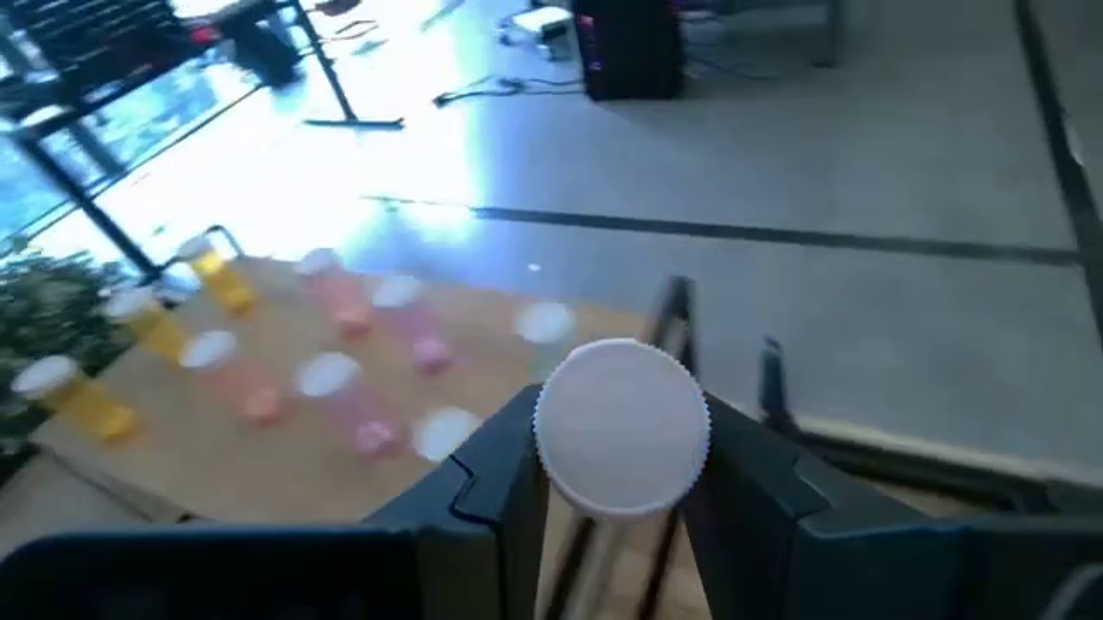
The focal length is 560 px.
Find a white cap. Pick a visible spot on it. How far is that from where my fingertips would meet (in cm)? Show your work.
Where the fingertips would meet: pixel (617, 405), depth ≈ 10.9 cm
White cap: pixel (623, 410), depth ≈ 8.3 cm
Ahead = object depth − fingertip depth = 8.3 − 10.9 = -2.6 cm
Right of the fingertips ≈ -0.2 cm
Down from the fingertips ≈ -0.4 cm
Total distance = √(ahead² + right² + down²) = √((-2.6)² + (-0.2)² + (-0.4)²) = 2.6 cm
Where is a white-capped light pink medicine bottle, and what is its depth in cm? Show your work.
Location: (335, 386)
Edge pixels: (335, 421), (369, 387)
Span in pixels = √((369 − 335)² + (421 − 387)²) = 48 px
True span ≈ 2.4 cm
Depth = focal length × true span / span in pixels = 560 × 2.4 / 48 = 28.0 cm
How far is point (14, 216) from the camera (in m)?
2.18
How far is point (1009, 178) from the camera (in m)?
1.84
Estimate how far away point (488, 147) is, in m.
2.66
